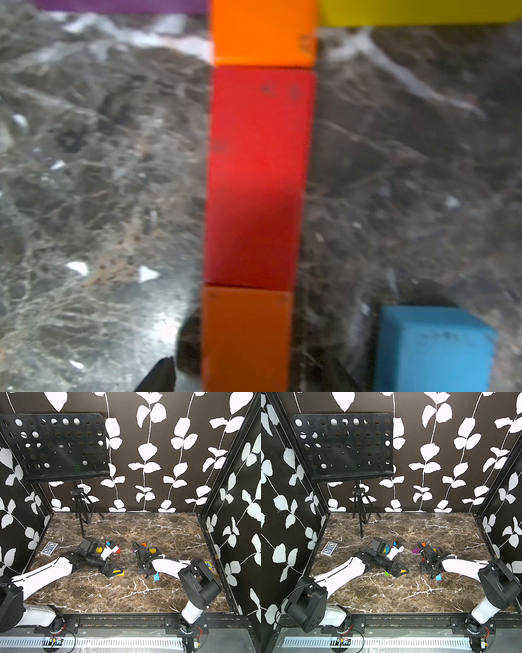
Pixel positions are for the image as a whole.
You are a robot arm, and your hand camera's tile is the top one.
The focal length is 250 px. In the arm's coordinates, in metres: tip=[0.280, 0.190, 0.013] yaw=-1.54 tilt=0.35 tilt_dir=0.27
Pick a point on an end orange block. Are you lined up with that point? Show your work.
End orange block: at (245, 361)
Where the gripper would land: (246, 370)
Gap right in the picture ≈ 0.000 m
Gap up in the picture ≈ 0.011 m
Picture right, in the arm's axes = (cos(yaw), sin(yaw)) = (cos(-1.54), sin(-1.54)) = (0.031, -1.000)
Picture up, in the arm's axes = (-sin(yaw), cos(yaw)) = (1.000, 0.031)
Move = gap right * picture right + gap up * picture up = 0.000 * (0.031, -1.000) + 0.011 * (1.000, 0.031) = (0.011, 0.000) m
Goal = tip + move = (0.280, 0.190) + (0.011, 0.000) = (0.291, 0.190) m
Length of the move = sqrt(0.011^2 + 0.000^2) = 0.011 m
Lined up (within 0.02 m)? 0.011 < 0.02, so yes
